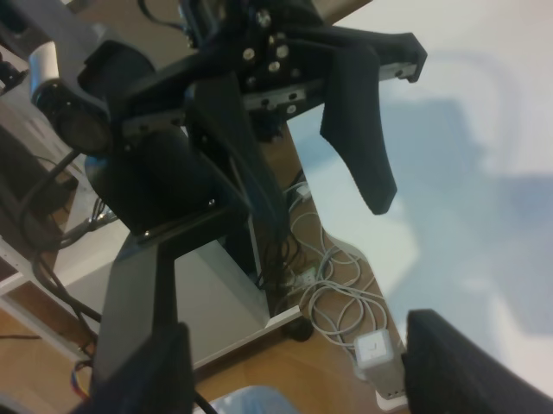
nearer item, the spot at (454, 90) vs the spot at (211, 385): The spot at (454, 90)
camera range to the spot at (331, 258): 1.200 metres
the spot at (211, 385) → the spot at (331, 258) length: 0.392 metres
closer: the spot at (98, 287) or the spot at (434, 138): The spot at (434, 138)
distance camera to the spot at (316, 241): 1.267 metres
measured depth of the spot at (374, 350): 0.761 metres
